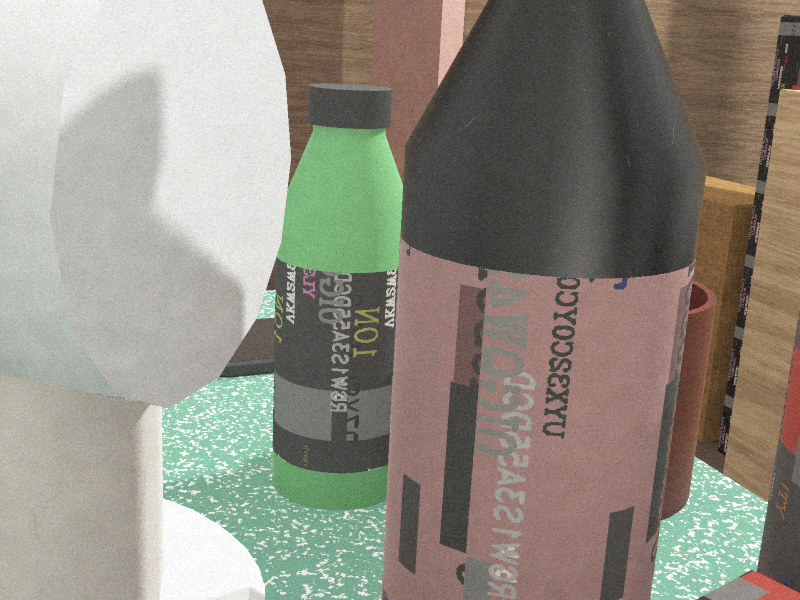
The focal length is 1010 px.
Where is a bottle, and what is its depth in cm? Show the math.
Pixel: (337, 305)
Opposite edges: (324, 508), (347, 84)
Span in the image = √((347 - 324)² + (508 - 84)²) = 425 px
Actual span ≈ 15.4 cm
Distance from the camera = focal length × actual span / span in the image = 1010 × 15.4 / 425 = 36.6 cm
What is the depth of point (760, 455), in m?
0.843
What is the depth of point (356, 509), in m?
0.377
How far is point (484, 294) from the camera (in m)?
0.213
